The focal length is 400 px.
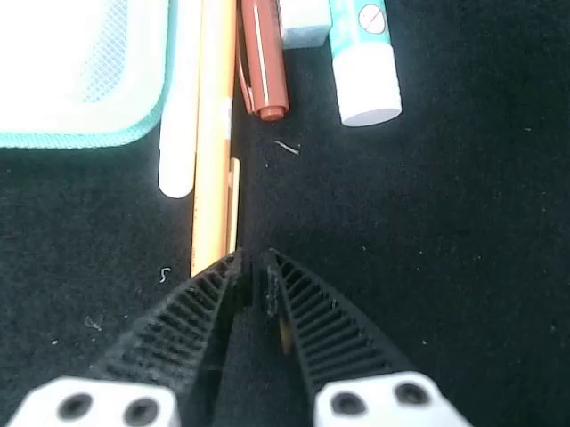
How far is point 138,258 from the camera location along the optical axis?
0.148 meters

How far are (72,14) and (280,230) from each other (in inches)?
4.44

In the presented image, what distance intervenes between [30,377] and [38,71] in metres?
0.112

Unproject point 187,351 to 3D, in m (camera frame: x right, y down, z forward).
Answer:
(-0.021, 0.032, 0.090)

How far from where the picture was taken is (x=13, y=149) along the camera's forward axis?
15.1cm

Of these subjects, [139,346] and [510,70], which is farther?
[510,70]

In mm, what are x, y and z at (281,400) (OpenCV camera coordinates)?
(1, 71, 148)

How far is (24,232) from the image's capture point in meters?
0.149

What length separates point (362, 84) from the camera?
0.138m

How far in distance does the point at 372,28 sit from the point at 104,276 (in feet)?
0.424

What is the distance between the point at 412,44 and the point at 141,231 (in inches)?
4.95

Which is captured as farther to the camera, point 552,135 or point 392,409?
point 552,135

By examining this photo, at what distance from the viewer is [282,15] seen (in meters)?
0.143

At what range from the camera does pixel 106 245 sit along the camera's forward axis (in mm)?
149

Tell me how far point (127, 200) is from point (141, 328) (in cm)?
6.8

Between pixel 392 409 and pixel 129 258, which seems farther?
pixel 129 258

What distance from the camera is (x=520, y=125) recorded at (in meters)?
0.156

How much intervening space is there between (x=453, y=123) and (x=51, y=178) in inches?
6.01

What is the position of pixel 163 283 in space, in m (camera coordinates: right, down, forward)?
(-0.043, 0.028, 0.148)

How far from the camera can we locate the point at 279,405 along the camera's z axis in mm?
148

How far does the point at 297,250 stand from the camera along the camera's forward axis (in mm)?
152
